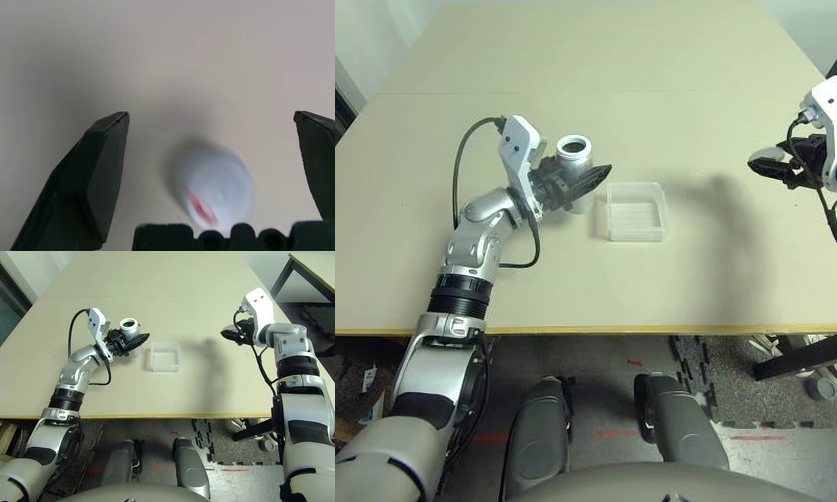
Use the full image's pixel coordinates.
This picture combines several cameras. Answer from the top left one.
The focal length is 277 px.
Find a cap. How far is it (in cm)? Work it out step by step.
Pixel: (216, 187)
Endpoints: (181, 206), (244, 164)
Span in pixels = √((244 − 181)² + (206 − 164)²) = 76 px
Real span ≈ 5.6 cm
Depth = focal length × real span ÷ span in pixels = 277 × 5.6 ÷ 76 = 20.4 cm
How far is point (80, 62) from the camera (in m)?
0.224
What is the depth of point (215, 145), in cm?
21.3
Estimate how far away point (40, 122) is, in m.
0.199
